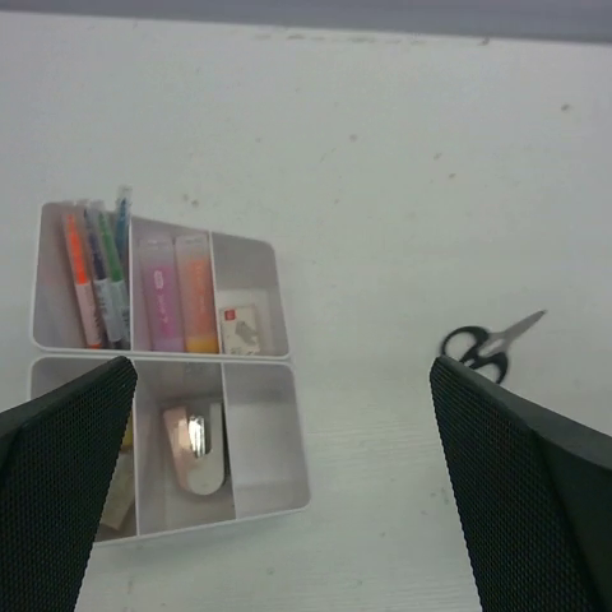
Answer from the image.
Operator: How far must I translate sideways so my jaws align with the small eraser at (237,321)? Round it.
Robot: left 0.04 meters
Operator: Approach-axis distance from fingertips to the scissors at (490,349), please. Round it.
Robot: about 0.18 meters
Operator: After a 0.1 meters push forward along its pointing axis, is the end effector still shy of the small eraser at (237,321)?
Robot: yes
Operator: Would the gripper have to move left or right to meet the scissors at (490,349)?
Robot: right
